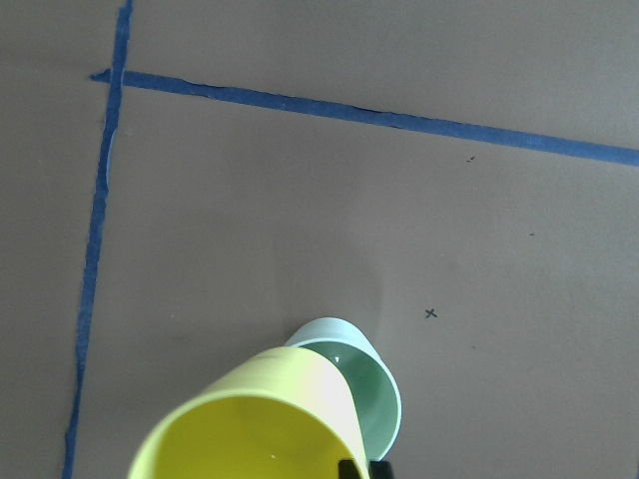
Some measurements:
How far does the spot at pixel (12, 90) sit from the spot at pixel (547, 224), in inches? 14.6 in
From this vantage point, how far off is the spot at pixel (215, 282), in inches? 12.5 in
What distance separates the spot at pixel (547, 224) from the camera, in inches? 12.0 in
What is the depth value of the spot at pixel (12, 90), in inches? 12.2 in
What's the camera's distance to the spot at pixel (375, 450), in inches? 9.5 in
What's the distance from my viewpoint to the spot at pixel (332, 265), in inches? 12.3 in
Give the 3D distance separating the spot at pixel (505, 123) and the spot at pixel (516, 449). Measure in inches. 8.8 in
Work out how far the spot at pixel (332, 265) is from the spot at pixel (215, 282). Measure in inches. 3.2 in
